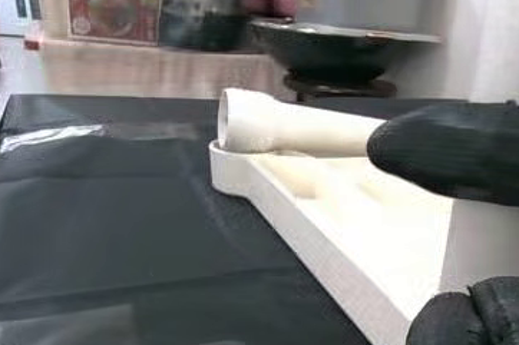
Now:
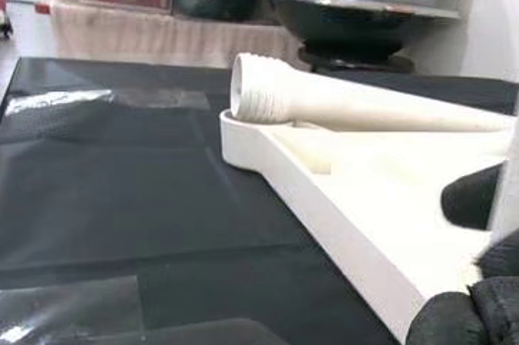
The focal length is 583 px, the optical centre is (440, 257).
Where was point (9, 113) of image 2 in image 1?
[3, 152]
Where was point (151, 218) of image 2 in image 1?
[143, 248]
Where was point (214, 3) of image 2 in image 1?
[200, 34]
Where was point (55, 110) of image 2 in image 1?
[47, 147]
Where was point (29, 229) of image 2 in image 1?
[27, 262]
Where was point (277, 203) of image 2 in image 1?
[263, 230]
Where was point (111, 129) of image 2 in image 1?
[102, 163]
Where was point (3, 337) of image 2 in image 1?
out of view
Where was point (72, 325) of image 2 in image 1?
out of view
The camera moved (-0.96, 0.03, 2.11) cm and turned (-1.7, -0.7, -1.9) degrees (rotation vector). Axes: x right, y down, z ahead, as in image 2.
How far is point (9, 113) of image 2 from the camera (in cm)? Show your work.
Match in image 1: (3, 152)
Lens distortion: small
Corrected for the turn = (3, 152) rotated by (1.7, 0.7, 1.9) degrees = (15, 121)
Disparity in y = 121 - 113 = 8 px, too small to triangulate
Depth by eye ≈ 47.1 cm
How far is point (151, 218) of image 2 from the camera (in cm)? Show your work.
Match in image 1: (143, 248)
Lens distortion: small
Corrected for the turn = (143, 248) rotated by (1.7, 0.7, 1.9) degrees = (152, 221)
Disparity in y = 221 - 218 = 3 px, too small to triangulate
Depth by eye ≈ 35.2 cm
